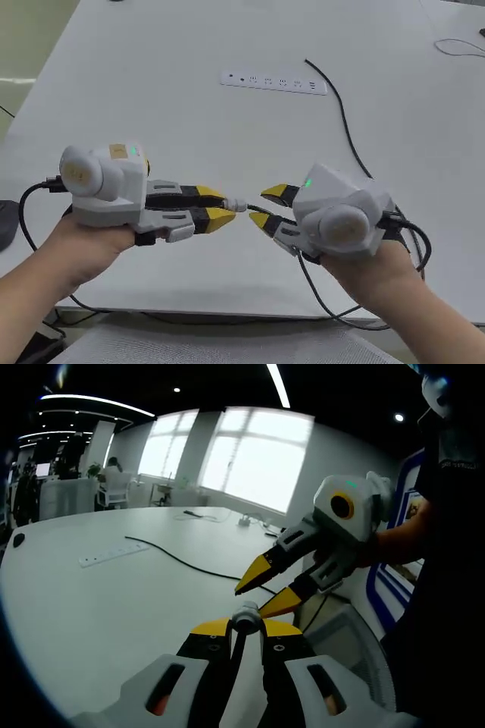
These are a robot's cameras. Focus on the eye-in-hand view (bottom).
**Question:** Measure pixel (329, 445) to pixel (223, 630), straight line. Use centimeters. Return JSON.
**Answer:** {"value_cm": 267}

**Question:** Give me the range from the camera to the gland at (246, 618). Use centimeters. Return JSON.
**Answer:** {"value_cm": 11}

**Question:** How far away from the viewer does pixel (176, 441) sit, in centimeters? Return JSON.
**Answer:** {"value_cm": 293}

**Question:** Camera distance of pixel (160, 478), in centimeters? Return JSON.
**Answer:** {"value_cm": 326}

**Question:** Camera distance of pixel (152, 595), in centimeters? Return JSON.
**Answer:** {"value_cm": 35}

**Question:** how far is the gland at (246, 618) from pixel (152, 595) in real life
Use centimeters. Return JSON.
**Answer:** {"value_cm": 35}

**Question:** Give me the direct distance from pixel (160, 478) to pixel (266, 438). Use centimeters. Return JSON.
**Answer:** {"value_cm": 262}

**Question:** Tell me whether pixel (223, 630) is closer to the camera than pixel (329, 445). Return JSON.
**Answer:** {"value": true}

